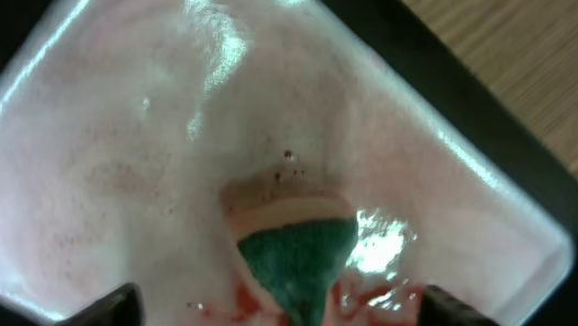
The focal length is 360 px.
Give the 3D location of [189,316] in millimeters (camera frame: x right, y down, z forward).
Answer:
(-45, 69, 155)

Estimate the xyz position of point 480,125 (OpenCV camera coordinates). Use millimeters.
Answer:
(78, -15, 147)

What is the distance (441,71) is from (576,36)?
3.66 inches

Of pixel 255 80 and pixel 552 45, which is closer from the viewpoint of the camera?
pixel 255 80

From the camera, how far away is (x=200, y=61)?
0.140 metres

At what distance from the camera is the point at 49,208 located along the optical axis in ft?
0.452

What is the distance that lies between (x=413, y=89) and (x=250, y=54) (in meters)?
0.071

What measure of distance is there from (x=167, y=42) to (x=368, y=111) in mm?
87

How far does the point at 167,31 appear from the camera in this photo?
13.6 centimetres

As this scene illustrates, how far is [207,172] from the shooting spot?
0.484 feet

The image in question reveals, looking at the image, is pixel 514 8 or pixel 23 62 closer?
pixel 23 62

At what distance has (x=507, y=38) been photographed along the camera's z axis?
6.57 inches

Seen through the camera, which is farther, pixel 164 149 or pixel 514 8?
pixel 514 8

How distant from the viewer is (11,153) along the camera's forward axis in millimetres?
131

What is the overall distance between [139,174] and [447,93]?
0.128m

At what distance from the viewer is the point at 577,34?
173mm

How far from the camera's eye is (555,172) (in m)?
0.143

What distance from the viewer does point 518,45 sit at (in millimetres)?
168

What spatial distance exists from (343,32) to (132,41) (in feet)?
0.273

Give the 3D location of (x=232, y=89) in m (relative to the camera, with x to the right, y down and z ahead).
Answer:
(-0.023, -0.030, 0.144)

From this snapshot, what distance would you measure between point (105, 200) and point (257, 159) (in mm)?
64
